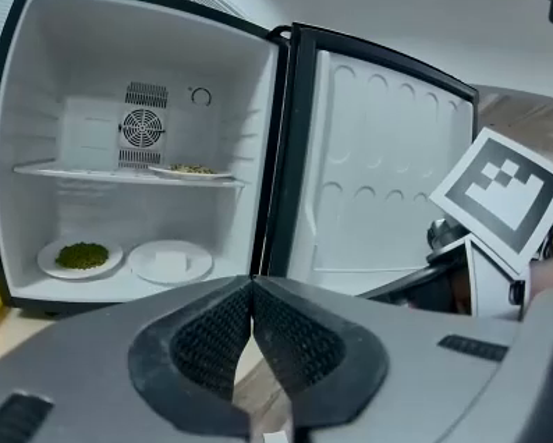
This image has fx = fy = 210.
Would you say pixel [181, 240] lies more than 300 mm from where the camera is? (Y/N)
Y.
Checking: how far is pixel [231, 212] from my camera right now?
393 mm.
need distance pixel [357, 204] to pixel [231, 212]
221 mm.
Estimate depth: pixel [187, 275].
357 mm.
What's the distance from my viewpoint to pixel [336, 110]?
278 mm.
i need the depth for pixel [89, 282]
259 mm.
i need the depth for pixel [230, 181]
350 mm.
